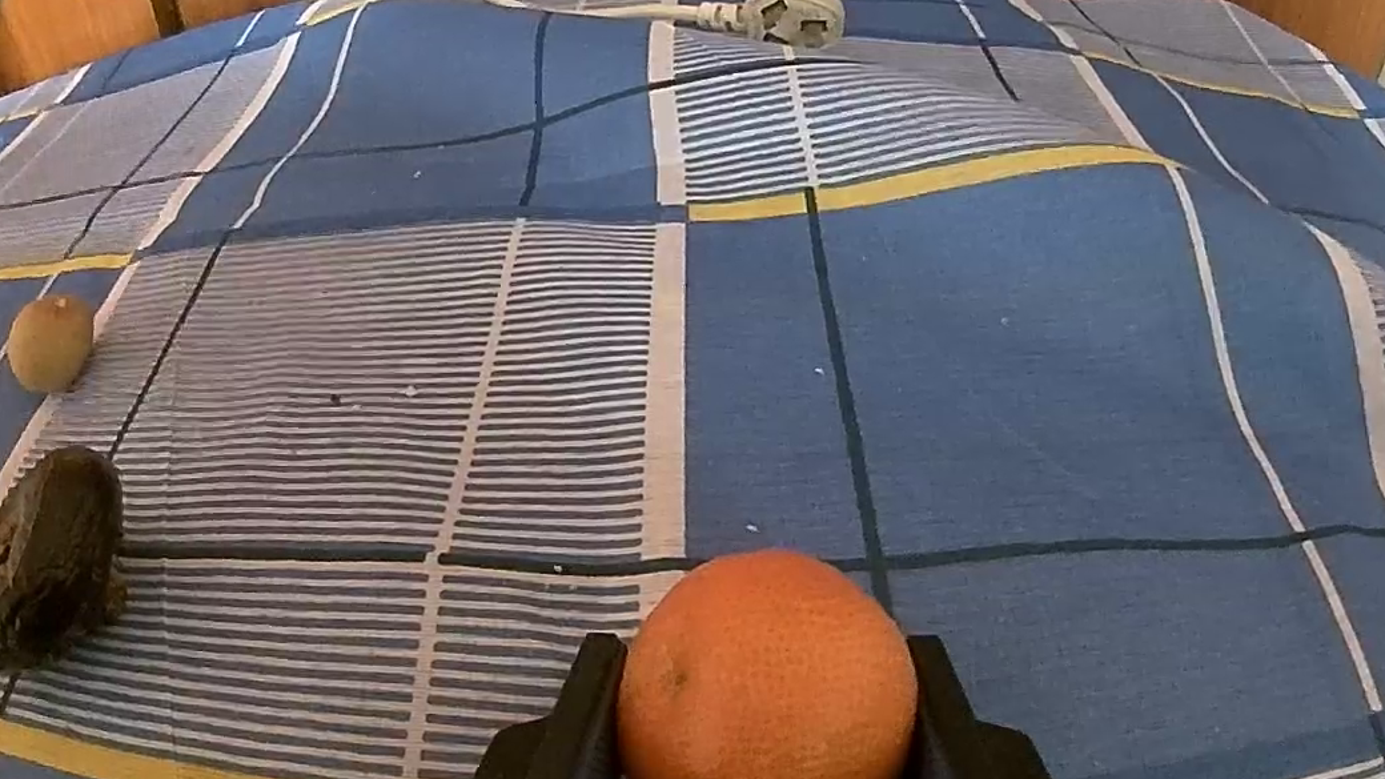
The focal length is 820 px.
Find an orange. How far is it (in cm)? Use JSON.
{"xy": [766, 709], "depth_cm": 9.1}
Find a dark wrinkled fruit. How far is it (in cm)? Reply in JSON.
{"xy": [71, 546], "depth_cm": 10.2}
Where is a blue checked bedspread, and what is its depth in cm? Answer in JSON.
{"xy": [1277, 468], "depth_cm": 15.8}
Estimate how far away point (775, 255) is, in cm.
19.7
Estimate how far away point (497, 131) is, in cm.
23.4
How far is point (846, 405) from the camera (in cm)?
16.5
